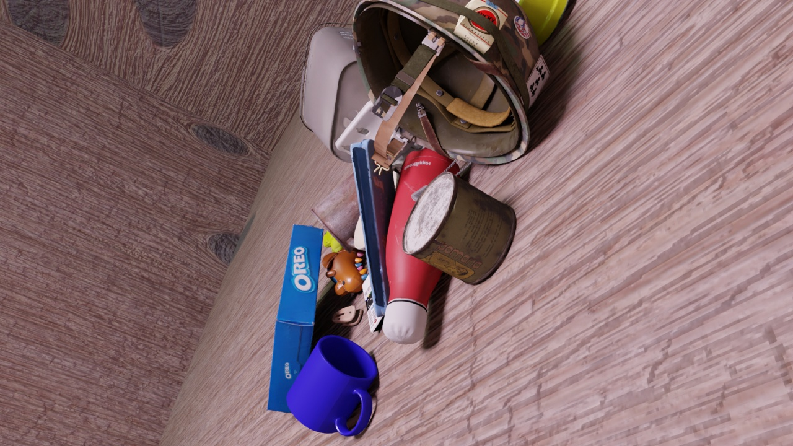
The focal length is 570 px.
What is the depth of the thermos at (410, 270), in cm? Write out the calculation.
Edges: (430, 149), (398, 344)
Physical span parallel to the image plane: about 22.2 cm
Span in the image = sqrt((430 - 398)^2 + (344 - 149)^2) = 198 px
Distance = focal length * physical span / span in the image = 570 * 22.2 / 198 = 63.9 cm
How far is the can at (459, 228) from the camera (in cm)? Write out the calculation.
Edges: (414, 205), (508, 252)
Physical span parallel to the image plane: about 10.3 cm
Span in the image = sqrt((508 - 414)^2 + (252 - 205)^2) = 105 px
Distance = focal length * physical span / span in the image = 570 * 10.3 / 105 = 55.9 cm
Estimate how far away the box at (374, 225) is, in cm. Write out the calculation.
Edges: (360, 142), (383, 313)
Physical span parallel to the image plane: about 20.2 cm
Span in the image = sqrt((383 - 360)^2 + (313 - 142)^2) = 173 px
Distance = focal length * physical span / span in the image = 570 * 20.2 / 173 = 66.6 cm
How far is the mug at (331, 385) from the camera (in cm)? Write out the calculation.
Edges: (331, 334), (331, 433)
Physical span parallel to the image plane: about 11.7 cm
Span in the image = 433 - 334 = 99 px
Distance = focal length * physical span / span in the image = 570 * 11.7 / 99 = 67.4 cm
